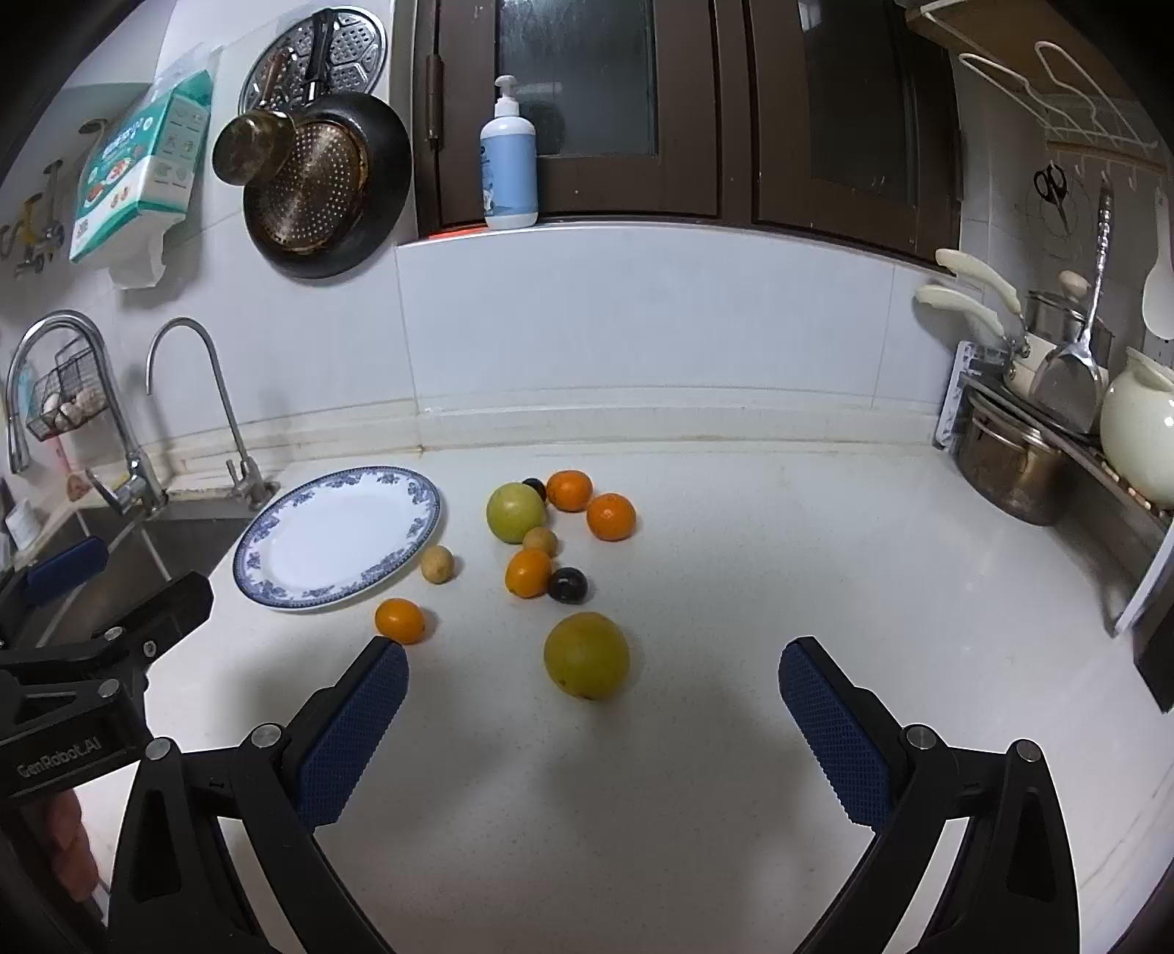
Query: Would the large yellow-green fruit at pixel column 585, row 654 turn out too wide for fingers spreading to 4.3 inches?
Options: Yes | No
Result: No
Query: The soap bottle is fixed in place. Closer to the camera or farther from it: which way does the large yellow-green fruit at pixel column 585, row 654 have to go to reach it?
Options: farther | closer
Result: farther
Query: Which way in the image, up or down, should the robot move the soap bottle to put it at the large yellow-green fruit at pixel column 585, row 654?
Options: up | down
Result: down
